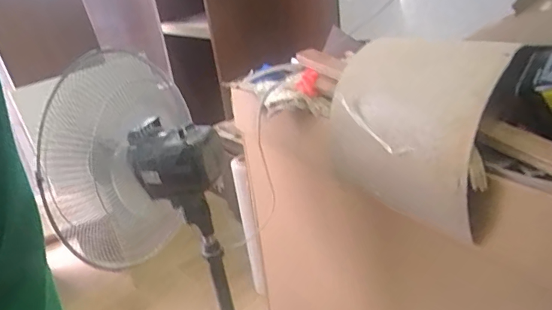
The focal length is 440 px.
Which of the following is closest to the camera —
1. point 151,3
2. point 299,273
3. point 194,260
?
point 299,273

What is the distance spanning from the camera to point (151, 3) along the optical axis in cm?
218.2

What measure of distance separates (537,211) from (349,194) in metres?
0.378

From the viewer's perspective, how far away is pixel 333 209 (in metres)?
0.950

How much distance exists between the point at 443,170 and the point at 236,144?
3.671 ft

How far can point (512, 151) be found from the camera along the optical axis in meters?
0.579

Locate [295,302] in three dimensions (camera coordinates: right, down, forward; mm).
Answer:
(57, 432, 1287)

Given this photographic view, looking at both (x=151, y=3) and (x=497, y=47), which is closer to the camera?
(x=497, y=47)

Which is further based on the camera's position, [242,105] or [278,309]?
[278,309]

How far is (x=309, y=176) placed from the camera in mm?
949

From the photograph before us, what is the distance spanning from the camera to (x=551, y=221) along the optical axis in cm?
51.1

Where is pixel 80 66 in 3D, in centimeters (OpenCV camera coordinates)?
(-35.3, -16.0, 79.2)

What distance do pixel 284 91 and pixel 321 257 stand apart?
18.40 inches

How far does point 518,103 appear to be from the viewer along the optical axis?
2.066 ft

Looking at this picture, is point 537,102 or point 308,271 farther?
point 308,271

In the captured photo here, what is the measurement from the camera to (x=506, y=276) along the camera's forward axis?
2.016 ft

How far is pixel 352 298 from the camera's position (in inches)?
43.23

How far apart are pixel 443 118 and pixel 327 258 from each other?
560 mm

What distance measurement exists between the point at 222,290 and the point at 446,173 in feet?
2.053

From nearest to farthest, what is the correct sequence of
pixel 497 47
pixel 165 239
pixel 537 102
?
1. pixel 537 102
2. pixel 497 47
3. pixel 165 239

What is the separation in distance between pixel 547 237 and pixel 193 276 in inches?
53.89

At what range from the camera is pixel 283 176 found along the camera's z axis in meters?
1.050

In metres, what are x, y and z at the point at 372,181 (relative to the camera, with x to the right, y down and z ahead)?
(0.166, 0.045, 0.756)
